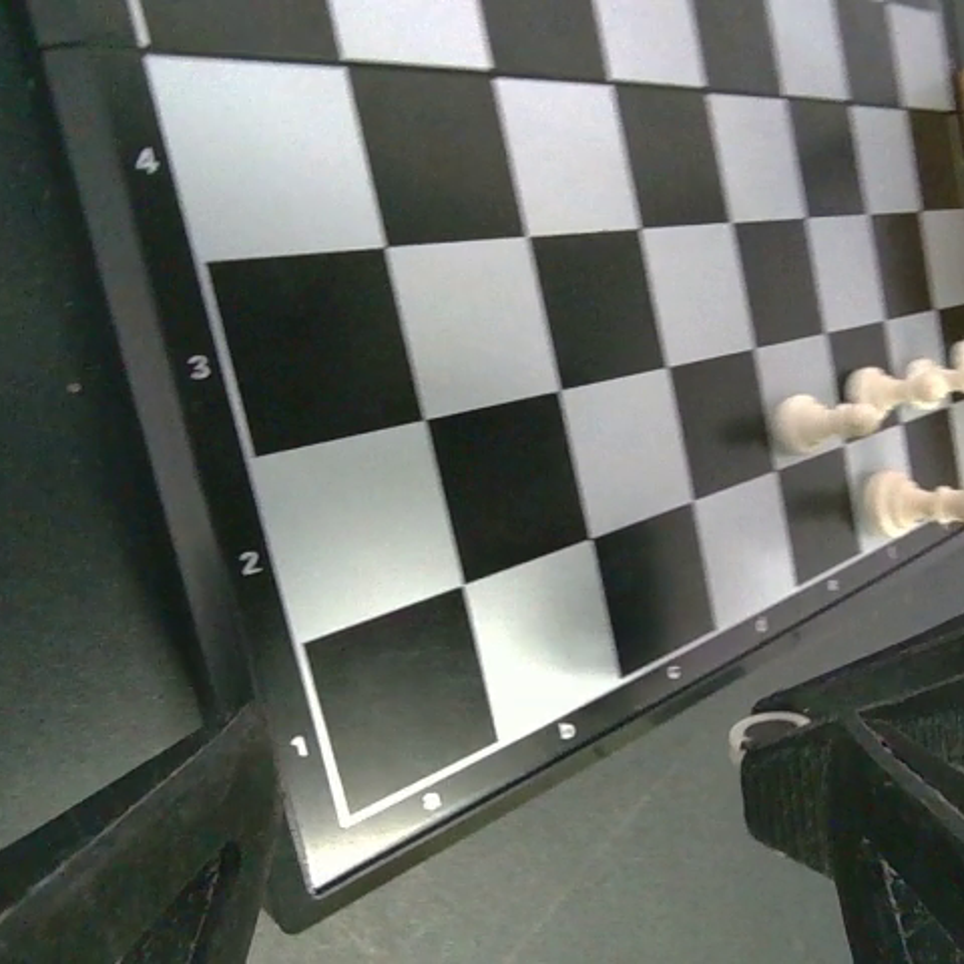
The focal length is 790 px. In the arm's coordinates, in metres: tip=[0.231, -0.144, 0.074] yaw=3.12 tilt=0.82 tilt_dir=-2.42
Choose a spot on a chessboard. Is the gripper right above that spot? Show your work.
Chessboard: at (495, 270)
Where the gripper would land: (377, 693)
Error right in the picture ~ 0.021 m
Error up in the picture ~ 0.078 m
Picture right, in the arm's axes = (cos(yaw), sin(yaw)) = (cos(3.12), sin(3.12)) = (-1.000, 0.022)
Picture up, in the arm's axes = (-sin(yaw), cos(yaw)) = (-0.022, -1.000)
Move = error right * picture right + error up * picture up = 0.021 * (-1.000, 0.022) + 0.078 * (-0.022, -1.000) = (-0.023, -0.078) m
New position = tip + move = (0.231, -0.144) + (-0.023, -0.078) = (0.208, -0.222) m
Length of the move = sqrt((-0.023)**2 + (-0.078)**2) = 0.081 m
Lined up (within 0.02 m)? 0.081 >= 0.02, so no
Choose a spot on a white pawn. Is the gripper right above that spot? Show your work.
White pawn: at (900, 507)
Where the gripper would land: (377, 693)
Error right in the picture ~ 0.148 m
Error up in the picture ~ 0.037 m
Picture right, in the arm's axes = (cos(yaw), sin(yaw)) = (cos(3.12), sin(3.12)) = (-1.000, 0.022)
Picture up, in the arm's axes = (-sin(yaw), cos(yaw)) = (-0.022, -1.000)
Move = error right * picture right + error up * picture up = 0.148 * (-1.000, 0.022) + 0.037 * (-0.022, -1.000) = (-0.149, -0.034) m
New position = tip + move = (0.231, -0.144) + (-0.149, -0.034) = (0.082, -0.178) m
Length of the move = sqrt((-0.149)**2 + (-0.034)**2) = 0.153 m
Lined up (within 0.02 m)? 0.153 >= 0.02, so no
